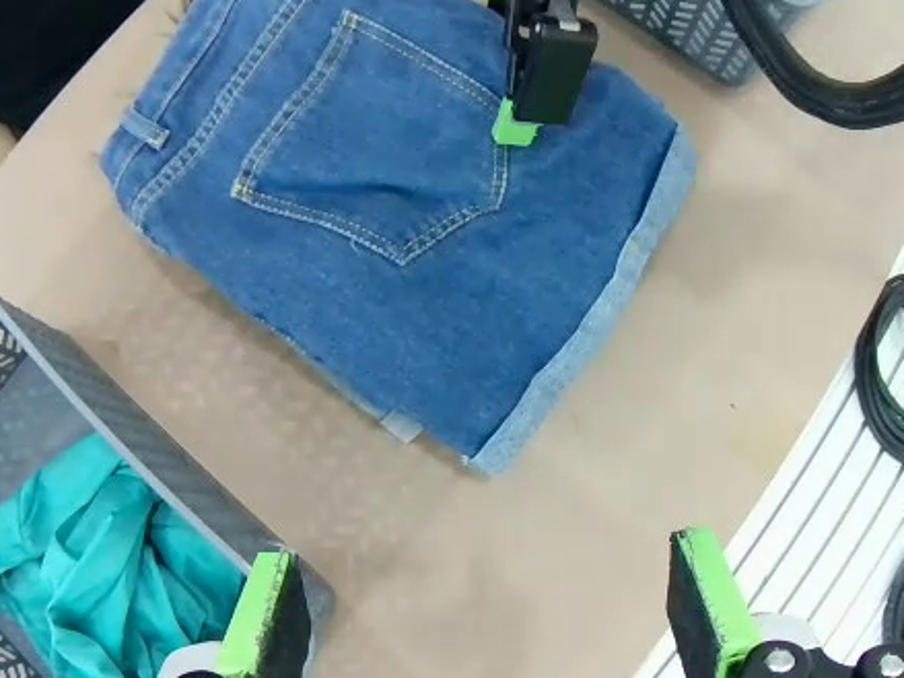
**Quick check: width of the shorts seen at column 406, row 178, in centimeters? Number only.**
21.5

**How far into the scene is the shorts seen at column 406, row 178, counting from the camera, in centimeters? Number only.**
39.0

